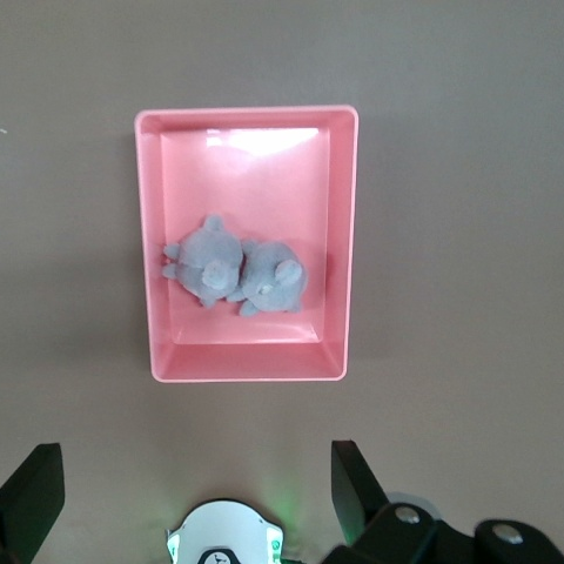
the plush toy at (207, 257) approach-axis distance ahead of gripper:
40 centimeters.
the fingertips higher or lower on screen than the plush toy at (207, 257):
Lower.
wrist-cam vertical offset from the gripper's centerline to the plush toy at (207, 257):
Up by 5 centimeters.
